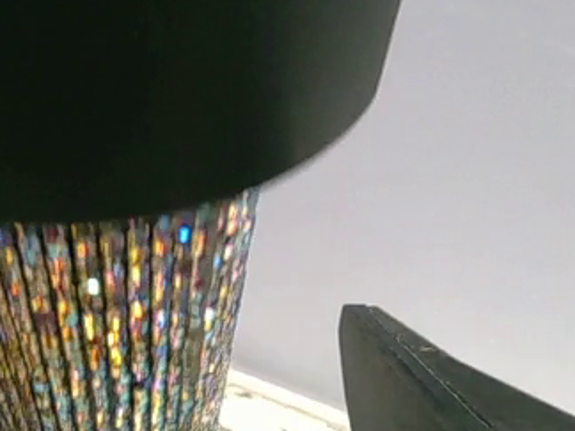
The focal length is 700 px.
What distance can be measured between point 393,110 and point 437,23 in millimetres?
36

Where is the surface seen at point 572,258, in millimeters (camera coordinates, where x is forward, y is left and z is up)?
(287, -112, -17)

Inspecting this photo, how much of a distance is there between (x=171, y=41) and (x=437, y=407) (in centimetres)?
6.5

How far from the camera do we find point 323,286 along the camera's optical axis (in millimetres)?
329

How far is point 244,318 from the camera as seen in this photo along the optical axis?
0.359 m

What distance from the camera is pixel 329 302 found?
337 millimetres

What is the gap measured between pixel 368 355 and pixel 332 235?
0.178 m

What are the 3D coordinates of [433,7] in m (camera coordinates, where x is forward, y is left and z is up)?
(0.227, -0.046, 0.065)

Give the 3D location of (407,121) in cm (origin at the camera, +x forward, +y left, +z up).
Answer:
(25.8, -4.2, 3.4)

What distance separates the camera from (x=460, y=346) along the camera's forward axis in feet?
1.112

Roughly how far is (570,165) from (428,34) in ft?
0.237

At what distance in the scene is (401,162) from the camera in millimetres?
271

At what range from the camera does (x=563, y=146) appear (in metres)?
0.253

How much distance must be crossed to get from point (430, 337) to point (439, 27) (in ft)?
0.530

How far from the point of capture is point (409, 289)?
319 mm

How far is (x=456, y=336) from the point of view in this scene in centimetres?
33.3

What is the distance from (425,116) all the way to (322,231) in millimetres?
74

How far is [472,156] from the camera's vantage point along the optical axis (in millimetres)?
263
